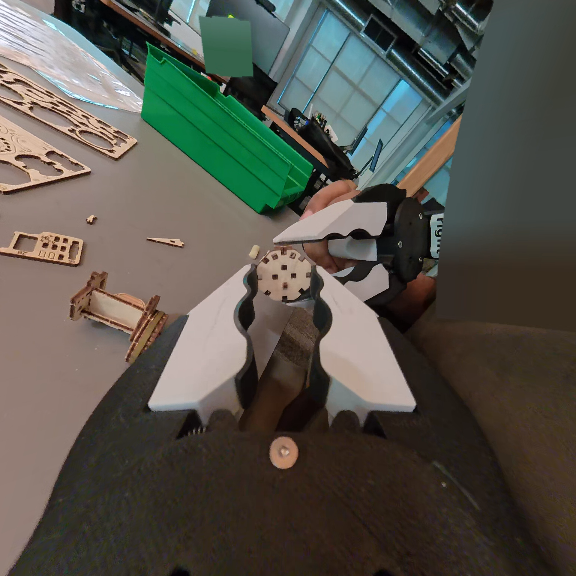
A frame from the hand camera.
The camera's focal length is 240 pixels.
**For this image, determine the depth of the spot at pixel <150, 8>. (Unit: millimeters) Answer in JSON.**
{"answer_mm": 2064}

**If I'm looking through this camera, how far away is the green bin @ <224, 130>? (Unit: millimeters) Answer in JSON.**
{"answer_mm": 386}

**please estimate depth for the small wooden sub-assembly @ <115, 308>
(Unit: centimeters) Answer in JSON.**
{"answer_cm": 14.0}

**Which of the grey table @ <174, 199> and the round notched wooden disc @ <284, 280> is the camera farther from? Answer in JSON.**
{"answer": "grey table"}

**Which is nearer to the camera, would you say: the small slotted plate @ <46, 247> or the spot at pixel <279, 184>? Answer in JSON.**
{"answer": "small slotted plate @ <46, 247>"}

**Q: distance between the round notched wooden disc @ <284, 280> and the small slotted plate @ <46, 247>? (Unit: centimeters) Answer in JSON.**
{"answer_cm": 16.5}

